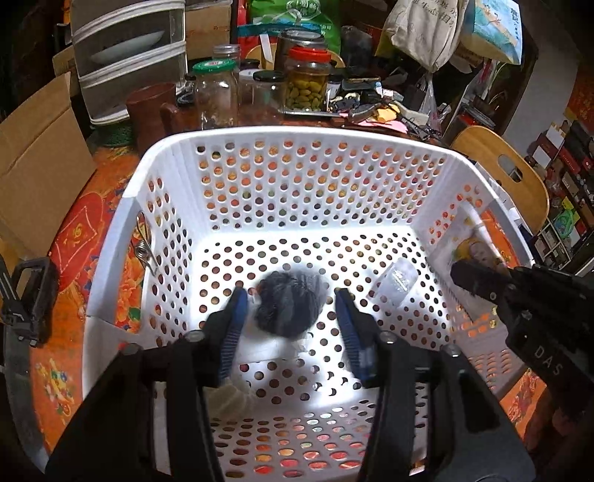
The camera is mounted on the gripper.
Depth-wise, the spot at pixel 249,408 or the spot at pixel 176,77: which comes first?
=> spot at pixel 249,408
Tell me how far into the scene the spot at pixel 362,298 sits, measured from the camera. Answer in cm. Number only.
=> 20.7
In three-dimensional space, how far apart are the spot at pixel 247,360 and the spot at pixel 249,408 (cm)? Number only.
=> 4.3
depth from camera for the spot at pixel 201,295
Answer in cm. Number only.
=> 19.6
Ranking the spot at pixel 234,95 and the spot at pixel 247,360 by distance from the camera, which comes out farther?
=> spot at pixel 234,95
what's the real distance the spot at pixel 234,95 to the spot at pixel 201,295
Answer in cm. Number only.
=> 27.5
How much distance separates the camera from the spot at pixel 146,135 (cm)? Number only.
=> 27.8
Determine the distance from the spot at pixel 146,135 to the spot at pixel 176,77. Answer in cm. Number only.
=> 15.1
